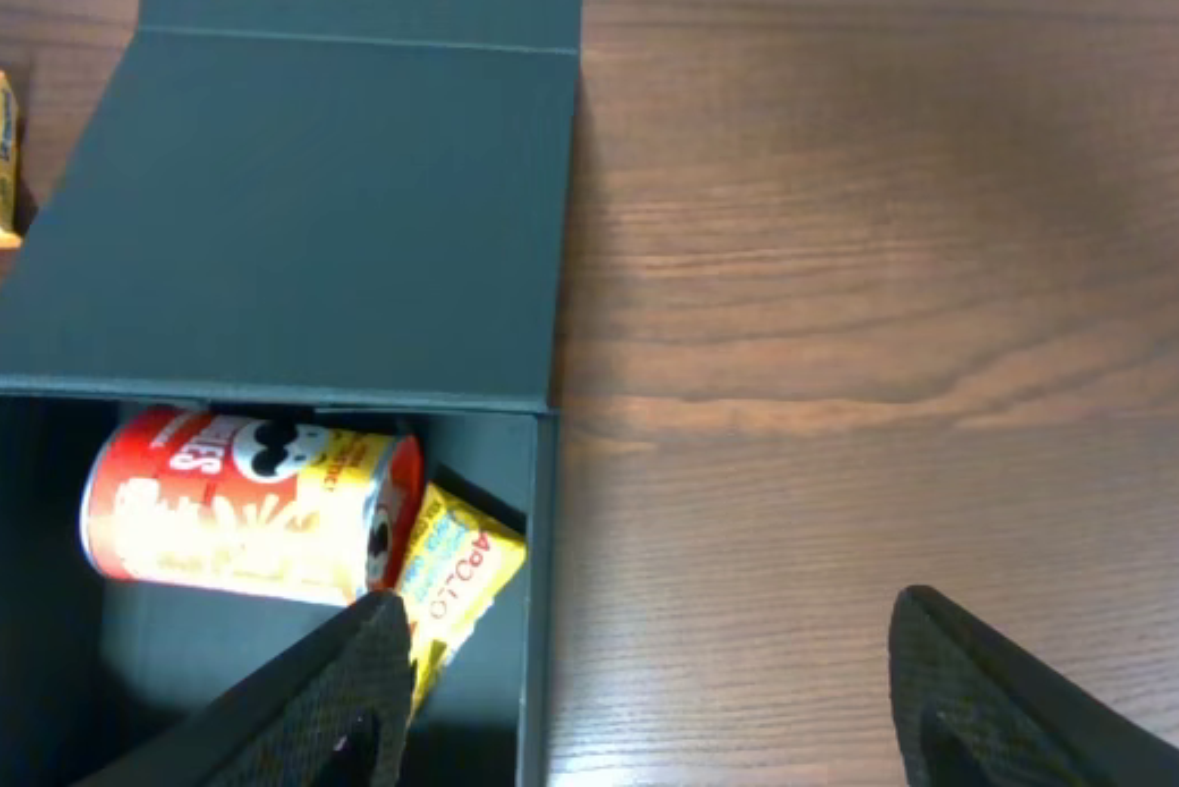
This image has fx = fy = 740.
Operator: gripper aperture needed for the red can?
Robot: 0.063 m
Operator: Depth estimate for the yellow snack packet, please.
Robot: 0.305 m
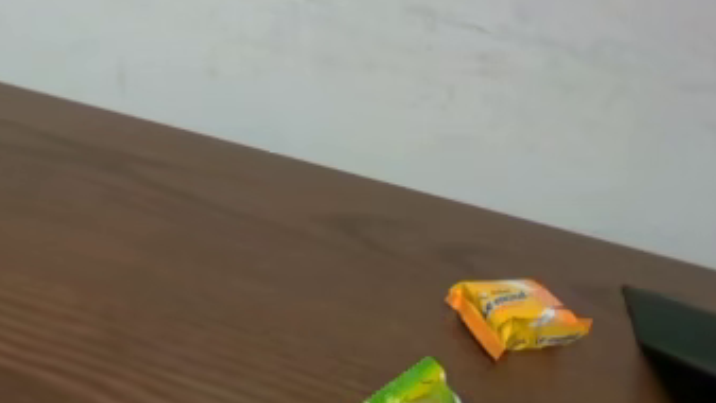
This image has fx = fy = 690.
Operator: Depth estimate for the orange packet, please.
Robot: 0.424 m
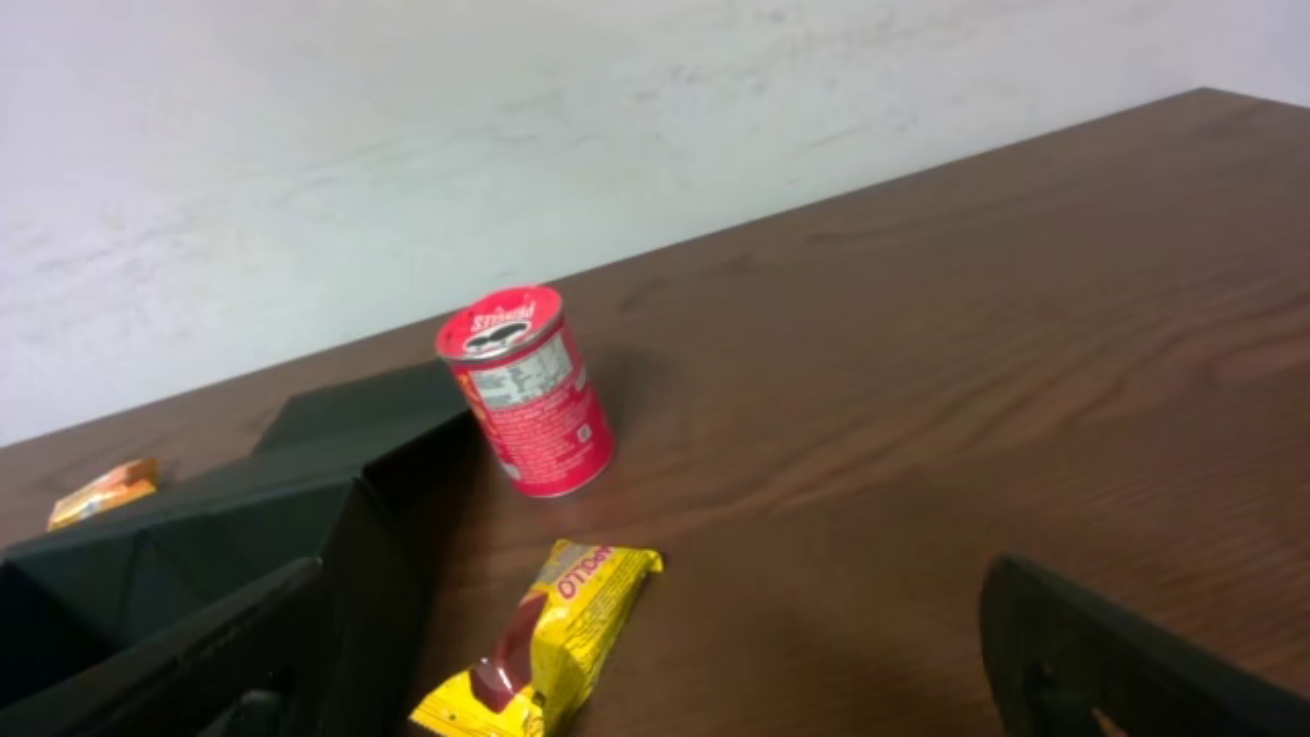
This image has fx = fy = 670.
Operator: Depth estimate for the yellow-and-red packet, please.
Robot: 0.271 m
